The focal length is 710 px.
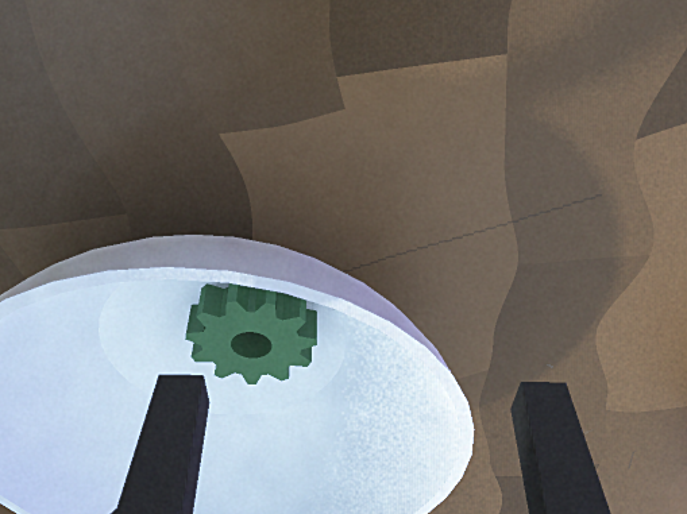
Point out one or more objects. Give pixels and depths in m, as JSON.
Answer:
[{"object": "gear", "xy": [251, 348], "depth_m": 0.179}, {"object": "bowl", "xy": [265, 443], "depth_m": 0.211}]

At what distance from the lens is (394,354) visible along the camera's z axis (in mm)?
176

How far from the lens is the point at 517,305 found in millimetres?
184

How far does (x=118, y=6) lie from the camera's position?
0.13 metres

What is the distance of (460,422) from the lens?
157 millimetres

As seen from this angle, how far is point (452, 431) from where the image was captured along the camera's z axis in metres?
0.17

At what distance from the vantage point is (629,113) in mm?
145

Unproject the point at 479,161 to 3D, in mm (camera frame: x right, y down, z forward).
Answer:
(29, -20, 153)

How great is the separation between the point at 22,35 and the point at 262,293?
0.07 metres

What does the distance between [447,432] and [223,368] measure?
2.26 inches

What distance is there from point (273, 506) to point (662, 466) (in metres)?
0.13

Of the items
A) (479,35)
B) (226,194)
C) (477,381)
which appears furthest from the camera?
(477,381)

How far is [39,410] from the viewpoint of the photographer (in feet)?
0.60

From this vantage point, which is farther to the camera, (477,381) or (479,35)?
(477,381)

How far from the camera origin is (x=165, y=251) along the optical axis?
0.421ft

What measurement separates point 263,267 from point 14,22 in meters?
0.06

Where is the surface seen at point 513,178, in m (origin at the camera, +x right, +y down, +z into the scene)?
(0.037, -0.017, 0.156)
